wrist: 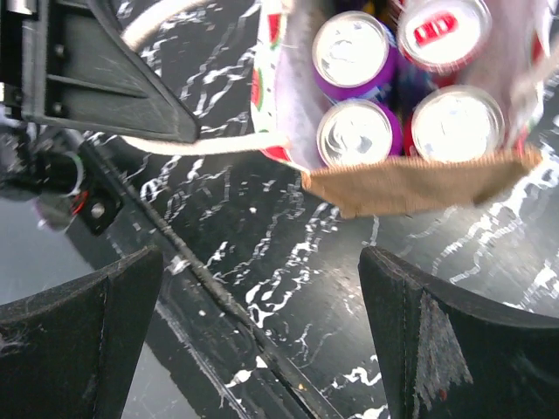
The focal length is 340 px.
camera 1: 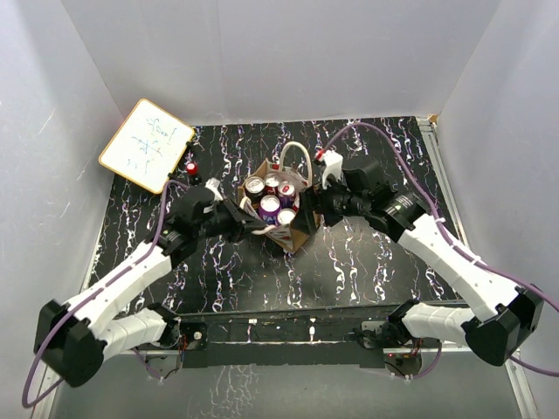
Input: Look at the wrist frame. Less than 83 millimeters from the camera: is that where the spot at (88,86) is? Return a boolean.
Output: false
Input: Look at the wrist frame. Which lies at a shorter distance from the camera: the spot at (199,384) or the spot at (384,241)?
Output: the spot at (384,241)
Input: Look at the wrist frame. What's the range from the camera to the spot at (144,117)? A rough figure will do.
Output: 200 millimeters
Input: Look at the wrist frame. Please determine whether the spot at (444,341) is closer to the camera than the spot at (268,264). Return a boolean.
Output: true
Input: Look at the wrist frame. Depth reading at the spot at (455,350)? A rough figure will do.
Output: 72 millimeters
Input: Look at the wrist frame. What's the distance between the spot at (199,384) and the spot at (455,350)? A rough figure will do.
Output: 423 millimeters
